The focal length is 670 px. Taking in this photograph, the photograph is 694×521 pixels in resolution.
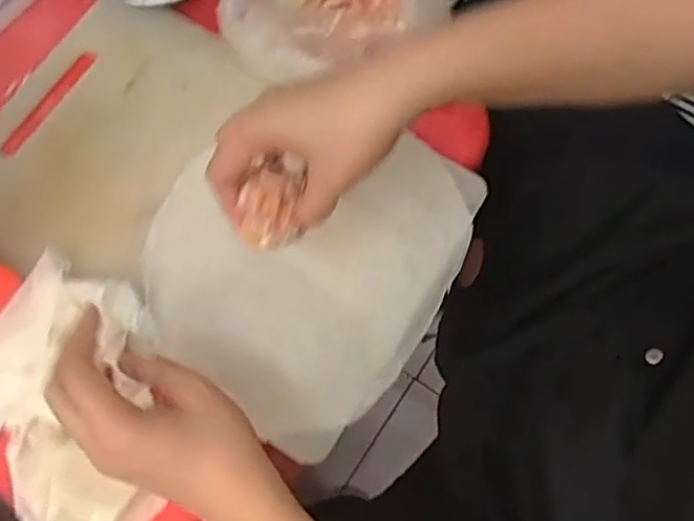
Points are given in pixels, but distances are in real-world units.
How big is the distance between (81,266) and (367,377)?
0.827 ft

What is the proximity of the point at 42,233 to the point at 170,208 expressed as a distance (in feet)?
0.355

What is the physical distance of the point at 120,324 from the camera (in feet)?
1.665

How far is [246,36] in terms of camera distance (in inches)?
20.45

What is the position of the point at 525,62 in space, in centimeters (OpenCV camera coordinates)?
(9.7, -10.7, 35.9)

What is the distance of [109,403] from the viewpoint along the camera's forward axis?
1.194 feet

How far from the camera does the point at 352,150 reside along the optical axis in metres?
0.380

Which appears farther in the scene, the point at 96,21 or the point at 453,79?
the point at 96,21

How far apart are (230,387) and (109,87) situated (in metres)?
0.283

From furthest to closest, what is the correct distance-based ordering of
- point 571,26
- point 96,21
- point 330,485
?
1. point 330,485
2. point 96,21
3. point 571,26

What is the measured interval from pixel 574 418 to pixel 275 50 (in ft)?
1.117

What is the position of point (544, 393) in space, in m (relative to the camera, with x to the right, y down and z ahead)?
(0.143, 0.096, 0.480)

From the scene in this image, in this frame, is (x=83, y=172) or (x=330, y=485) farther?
(x=330, y=485)

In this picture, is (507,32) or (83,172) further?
(83,172)

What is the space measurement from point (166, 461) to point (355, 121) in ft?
0.701

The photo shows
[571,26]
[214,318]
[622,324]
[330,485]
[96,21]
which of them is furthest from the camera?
[330,485]

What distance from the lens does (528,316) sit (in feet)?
1.822

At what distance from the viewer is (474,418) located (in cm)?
53.9

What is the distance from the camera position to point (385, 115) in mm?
373

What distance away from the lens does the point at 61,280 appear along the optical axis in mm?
513

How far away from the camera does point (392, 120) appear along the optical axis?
0.374 metres

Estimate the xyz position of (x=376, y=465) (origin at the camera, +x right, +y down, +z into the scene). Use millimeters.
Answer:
(46, 320, 1039)

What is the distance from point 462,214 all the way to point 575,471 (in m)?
0.214
